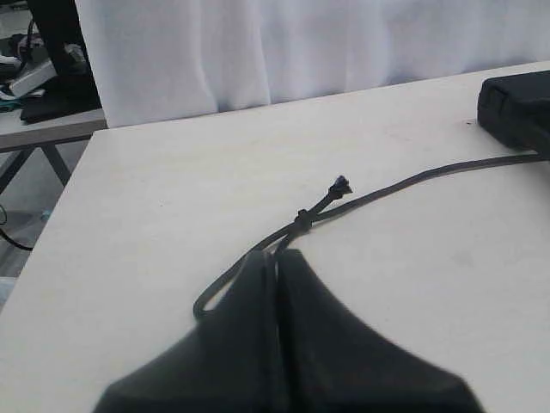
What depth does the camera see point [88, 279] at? 39.4 centimetres
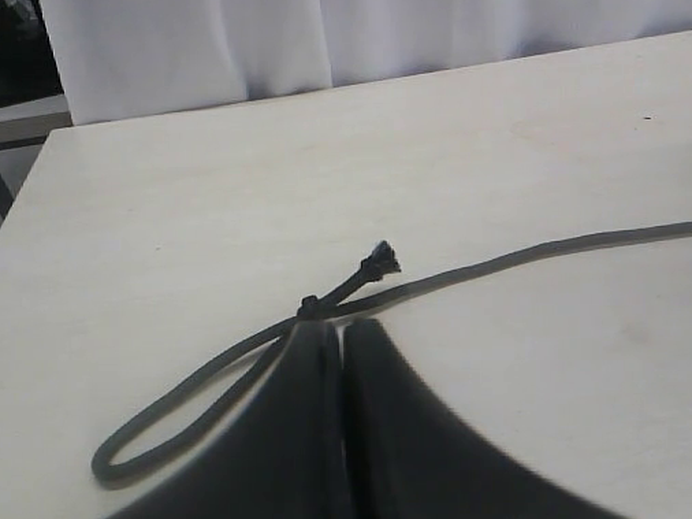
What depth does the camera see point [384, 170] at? 53.0 centimetres
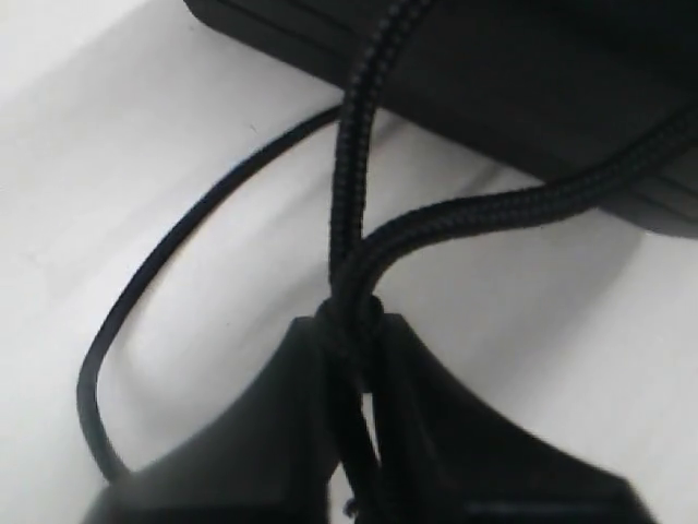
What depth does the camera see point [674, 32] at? 11.1 centimetres
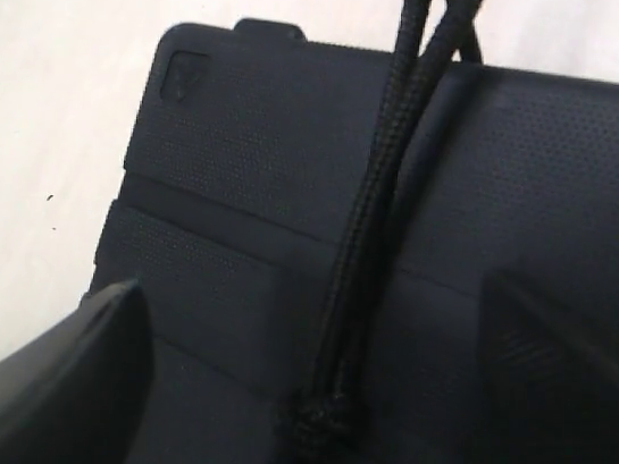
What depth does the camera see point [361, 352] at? 12.2 centimetres
